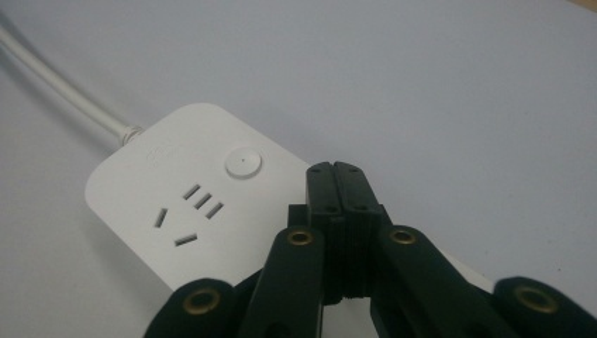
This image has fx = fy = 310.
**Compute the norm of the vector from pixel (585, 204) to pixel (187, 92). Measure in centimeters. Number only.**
22.8

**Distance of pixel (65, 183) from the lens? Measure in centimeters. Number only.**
15.2

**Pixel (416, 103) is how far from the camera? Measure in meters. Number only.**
0.191

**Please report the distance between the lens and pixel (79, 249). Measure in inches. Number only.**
5.3

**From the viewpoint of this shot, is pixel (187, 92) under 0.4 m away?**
Yes.

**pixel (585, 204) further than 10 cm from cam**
Yes.

